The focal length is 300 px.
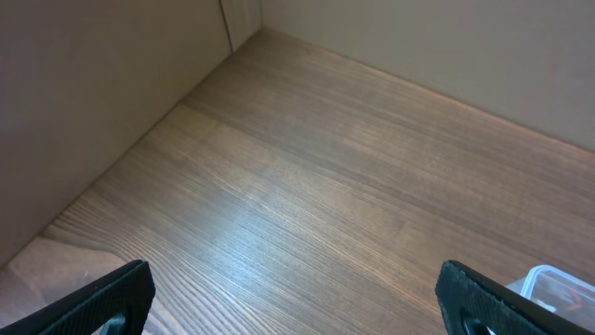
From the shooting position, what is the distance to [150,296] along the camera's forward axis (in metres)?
0.094

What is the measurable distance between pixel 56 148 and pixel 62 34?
0.518ft

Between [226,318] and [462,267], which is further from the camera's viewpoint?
[226,318]

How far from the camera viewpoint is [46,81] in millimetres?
379

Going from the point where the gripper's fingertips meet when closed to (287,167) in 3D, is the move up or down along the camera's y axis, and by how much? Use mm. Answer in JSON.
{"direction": "up", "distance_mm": 34}

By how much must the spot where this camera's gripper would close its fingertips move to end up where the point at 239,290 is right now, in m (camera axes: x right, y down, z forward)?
(-0.079, 0.134, 0.317)

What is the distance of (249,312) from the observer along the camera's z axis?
398mm

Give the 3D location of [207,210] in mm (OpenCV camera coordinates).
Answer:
(-142, 67, 475)

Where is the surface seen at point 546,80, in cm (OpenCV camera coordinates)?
(38.9, -13.7, 46.8)

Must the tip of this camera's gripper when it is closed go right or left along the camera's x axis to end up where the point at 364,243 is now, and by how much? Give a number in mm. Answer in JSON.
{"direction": "right", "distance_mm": 99}

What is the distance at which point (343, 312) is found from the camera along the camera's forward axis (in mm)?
395

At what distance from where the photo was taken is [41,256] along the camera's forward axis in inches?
17.53

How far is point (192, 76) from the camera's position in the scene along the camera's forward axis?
59.6cm

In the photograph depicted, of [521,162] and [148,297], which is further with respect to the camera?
[521,162]

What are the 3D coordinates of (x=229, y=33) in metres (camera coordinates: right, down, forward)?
(-0.144, -0.281, 0.630)

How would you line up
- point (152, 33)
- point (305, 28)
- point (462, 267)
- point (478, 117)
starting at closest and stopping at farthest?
point (462, 267)
point (152, 33)
point (478, 117)
point (305, 28)

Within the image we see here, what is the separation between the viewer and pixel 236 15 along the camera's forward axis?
62.3 cm

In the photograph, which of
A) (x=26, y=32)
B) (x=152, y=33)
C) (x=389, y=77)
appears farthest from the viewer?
(x=389, y=77)

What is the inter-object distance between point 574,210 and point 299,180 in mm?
423

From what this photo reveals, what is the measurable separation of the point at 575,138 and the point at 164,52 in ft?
2.349

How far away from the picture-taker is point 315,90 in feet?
1.966

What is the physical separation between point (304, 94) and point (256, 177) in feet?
0.665

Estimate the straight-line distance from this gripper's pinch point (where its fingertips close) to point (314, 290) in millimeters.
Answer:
342

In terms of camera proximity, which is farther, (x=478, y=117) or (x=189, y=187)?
(x=478, y=117)

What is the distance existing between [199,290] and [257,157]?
0.226 metres

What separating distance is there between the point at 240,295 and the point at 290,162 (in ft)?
0.727

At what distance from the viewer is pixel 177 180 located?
19.86 inches
